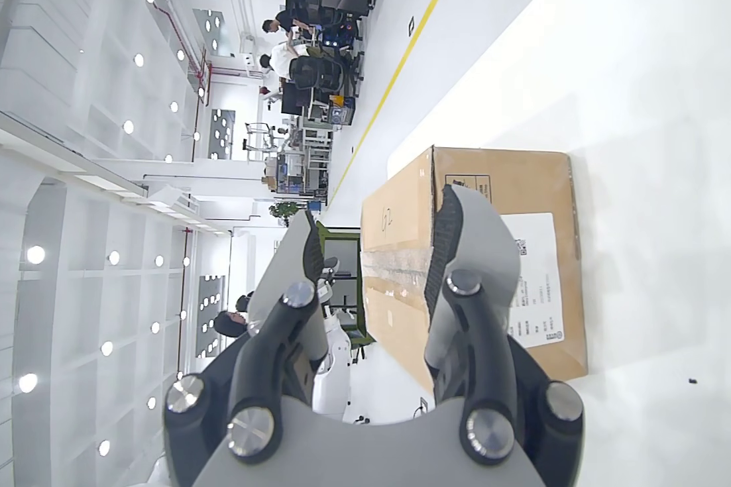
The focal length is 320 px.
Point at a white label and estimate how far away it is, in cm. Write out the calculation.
Pixel: (535, 307)
Endpoints: (527, 214), (537, 345)
Apparent span = √((537 − 527)² + (345 − 214)²) = 131 px
Actual span ≈ 12.9 cm
Depth = focal length × actual span / apparent span = 320 × 12.9 / 131 = 31.5 cm
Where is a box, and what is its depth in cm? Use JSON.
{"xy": [529, 186], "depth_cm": 31.6}
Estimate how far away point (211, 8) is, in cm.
593.1
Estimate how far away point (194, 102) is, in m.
6.538
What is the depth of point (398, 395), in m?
2.565
